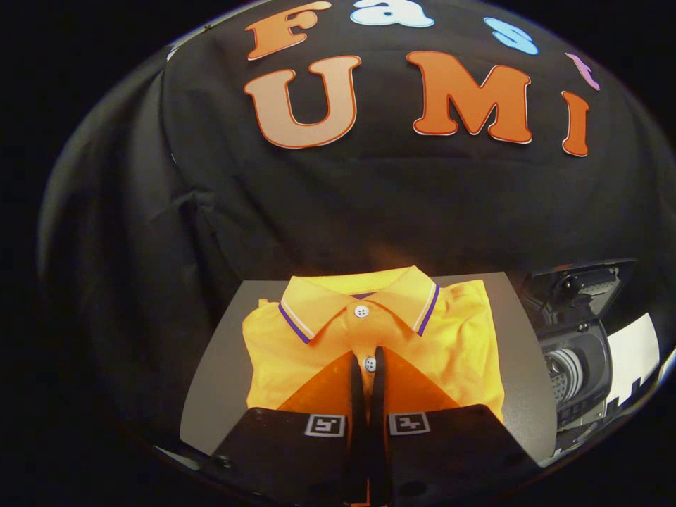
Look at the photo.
Which one is closer to the lens, the spot at pixel (204, 248) or the spot at pixel (466, 212), in this image? -> spot at pixel (466, 212)
Camera distance of the spot at pixel (339, 160)? In mm, please. Roughly is fine. -> 576
Which is farther from the spot the photo was taken from, the spot at pixel (222, 223) or the spot at pixel (271, 190)? -> spot at pixel (222, 223)
How far from the camera would you say the spot at pixel (360, 228) is? In mm, please. Roughly is fine. -> 708
How far off is the spot at pixel (360, 228) from the spot at pixel (466, 212)? In mm, please. Roughly is fine. -> 343
